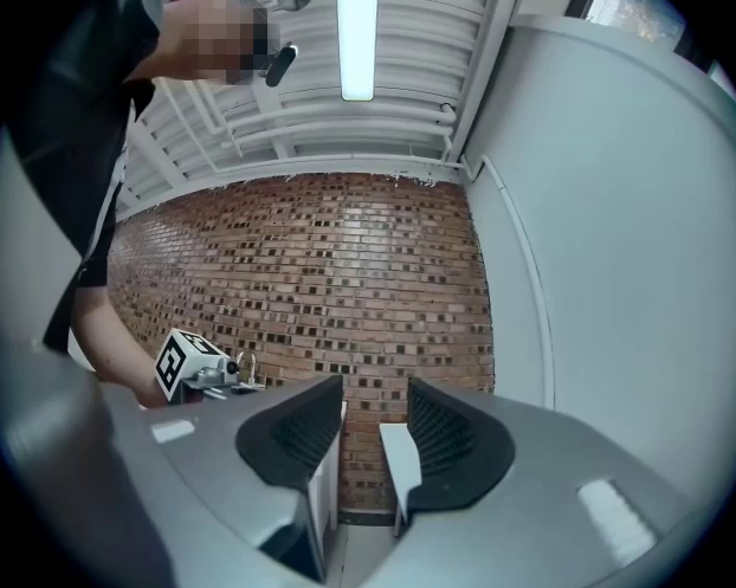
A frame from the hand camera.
camera depth of the surface at 451,157:
125 cm
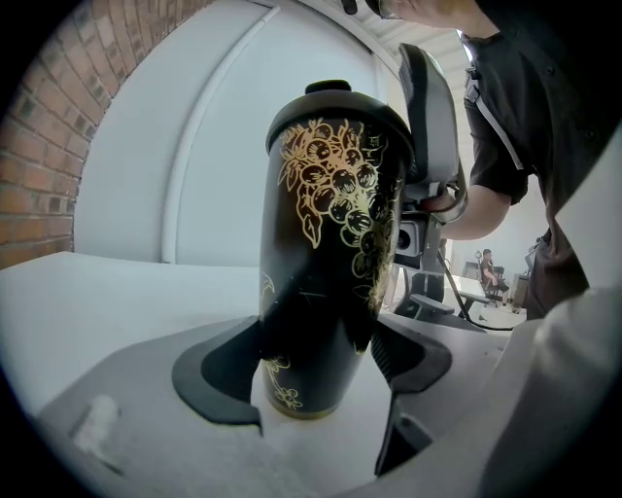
camera depth of the surface at 238,174:
42 cm
